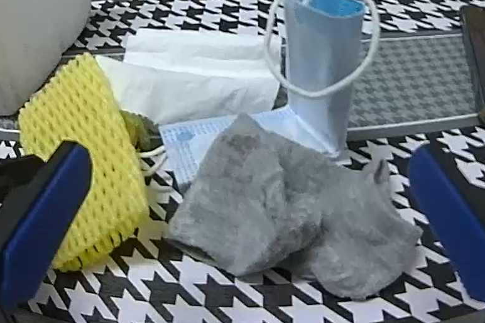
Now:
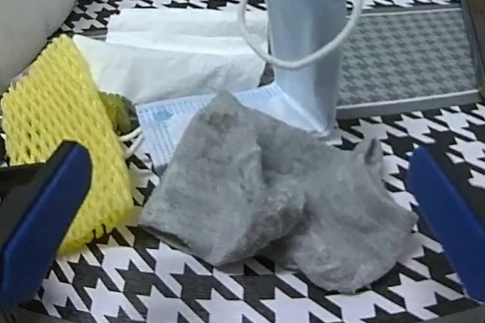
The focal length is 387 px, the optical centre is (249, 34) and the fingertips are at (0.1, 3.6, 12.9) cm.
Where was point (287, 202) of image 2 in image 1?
[307, 219]
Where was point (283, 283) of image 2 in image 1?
[299, 291]
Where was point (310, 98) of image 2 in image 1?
[323, 122]
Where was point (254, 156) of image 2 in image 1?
[277, 176]
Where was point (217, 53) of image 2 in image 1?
[233, 76]
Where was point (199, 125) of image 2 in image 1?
[221, 146]
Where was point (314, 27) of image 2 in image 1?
[332, 59]
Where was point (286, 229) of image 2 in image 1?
[304, 242]
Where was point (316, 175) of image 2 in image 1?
[328, 192]
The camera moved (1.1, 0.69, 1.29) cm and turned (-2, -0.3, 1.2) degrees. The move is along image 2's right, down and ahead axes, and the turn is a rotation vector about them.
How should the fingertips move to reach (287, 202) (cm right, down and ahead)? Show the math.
Same point in image 1: (307, 219)
Lens distortion: too large to triangulate
Estimated depth ≈ 12.7 cm
Right of the camera ≈ 1.3 cm
Down from the camera ≈ 6.0 cm
Offset = (right, down, depth) - fingertips = (1.3, 6.0, 12.7) - (0.1, 3.6, 12.9) = (1.2, 2.4, -0.2) cm
Between the fingers? no
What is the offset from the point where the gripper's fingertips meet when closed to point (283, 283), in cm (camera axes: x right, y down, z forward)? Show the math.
Same point in image 1: (299, 291)
Lens distortion: too large to triangulate
Estimated depth ≈ 12.7 cm
Right of the camera ≈ 1.3 cm
Down from the camera ≈ 9.7 cm
Offset = (right, down, depth) - fingertips = (1.3, 9.7, 12.7) - (0.1, 3.6, 12.9) = (1.2, 6.1, -0.2) cm
Between the fingers? no
